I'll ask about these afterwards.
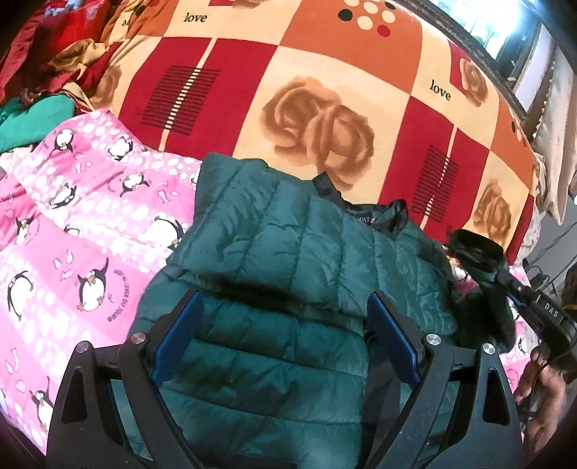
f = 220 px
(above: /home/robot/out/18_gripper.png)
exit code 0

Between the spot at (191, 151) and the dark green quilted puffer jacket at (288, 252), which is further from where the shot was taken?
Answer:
the spot at (191, 151)
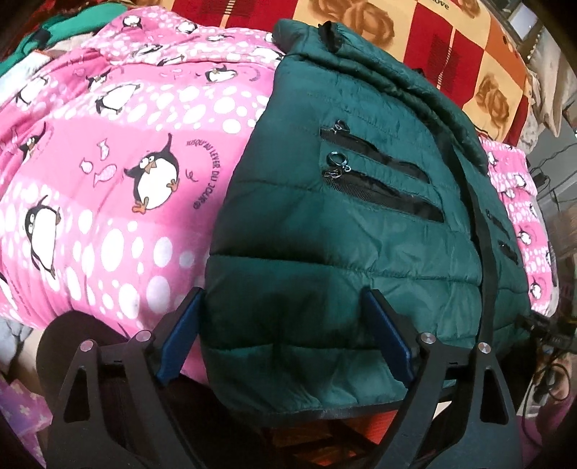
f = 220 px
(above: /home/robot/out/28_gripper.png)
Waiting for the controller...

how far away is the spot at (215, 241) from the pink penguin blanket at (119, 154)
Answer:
110 mm
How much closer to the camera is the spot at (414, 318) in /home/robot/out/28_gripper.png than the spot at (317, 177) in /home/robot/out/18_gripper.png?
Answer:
239 mm
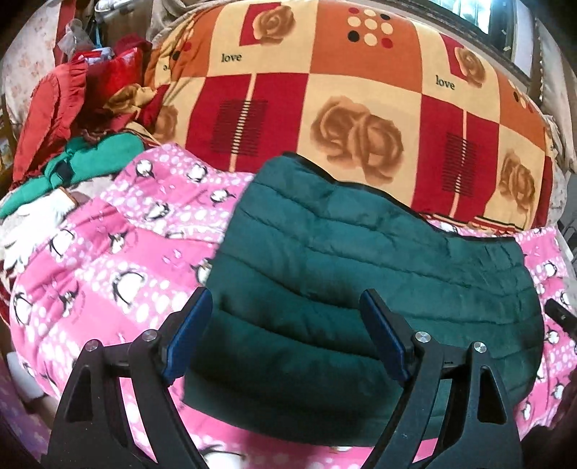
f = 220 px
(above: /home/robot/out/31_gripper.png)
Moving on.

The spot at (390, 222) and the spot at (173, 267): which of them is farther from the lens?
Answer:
the spot at (173, 267)
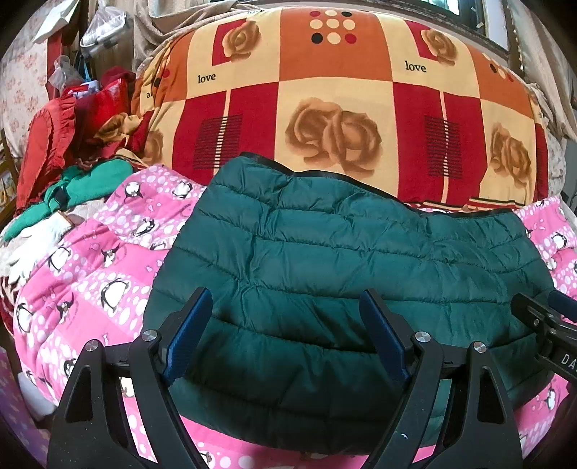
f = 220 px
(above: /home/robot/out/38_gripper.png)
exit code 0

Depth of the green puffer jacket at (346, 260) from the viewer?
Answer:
160 mm
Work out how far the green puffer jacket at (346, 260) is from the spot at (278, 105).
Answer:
418 mm
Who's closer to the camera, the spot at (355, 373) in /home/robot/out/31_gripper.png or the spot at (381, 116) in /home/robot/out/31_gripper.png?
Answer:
the spot at (355, 373) in /home/robot/out/31_gripper.png
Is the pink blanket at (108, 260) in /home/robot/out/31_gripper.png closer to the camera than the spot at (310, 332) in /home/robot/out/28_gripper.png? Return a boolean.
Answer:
false
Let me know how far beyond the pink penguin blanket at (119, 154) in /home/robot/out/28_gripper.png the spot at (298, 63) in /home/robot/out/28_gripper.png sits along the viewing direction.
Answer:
68 mm
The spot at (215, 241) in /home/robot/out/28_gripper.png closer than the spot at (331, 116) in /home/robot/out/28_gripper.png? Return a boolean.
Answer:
true
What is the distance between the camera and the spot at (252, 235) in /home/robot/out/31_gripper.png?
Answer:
183 mm
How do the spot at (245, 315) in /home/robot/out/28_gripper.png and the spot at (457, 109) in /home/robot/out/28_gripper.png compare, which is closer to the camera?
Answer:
the spot at (245, 315) in /home/robot/out/28_gripper.png
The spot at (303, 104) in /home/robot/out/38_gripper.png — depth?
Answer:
420 mm
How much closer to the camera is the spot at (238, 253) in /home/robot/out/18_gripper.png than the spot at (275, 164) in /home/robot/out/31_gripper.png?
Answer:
31 mm
